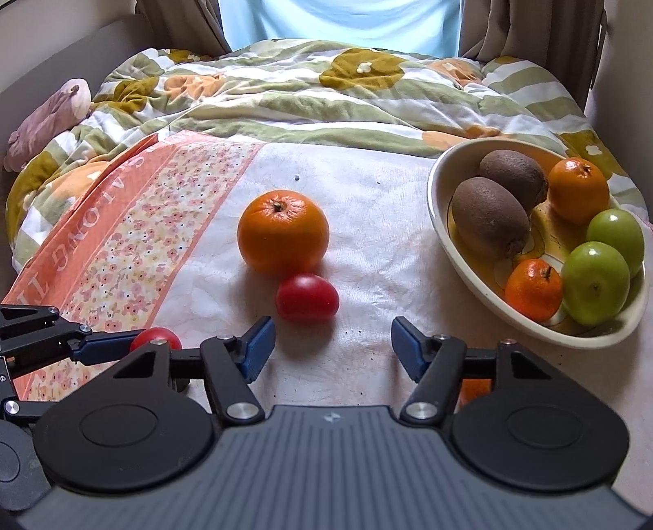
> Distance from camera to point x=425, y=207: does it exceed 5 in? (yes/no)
Yes
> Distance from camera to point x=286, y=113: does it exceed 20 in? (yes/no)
Yes
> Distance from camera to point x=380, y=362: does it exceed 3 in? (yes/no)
Yes
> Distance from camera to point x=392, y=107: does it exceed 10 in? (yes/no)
Yes
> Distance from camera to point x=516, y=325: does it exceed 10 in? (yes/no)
No
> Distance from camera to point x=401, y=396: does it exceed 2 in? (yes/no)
Yes
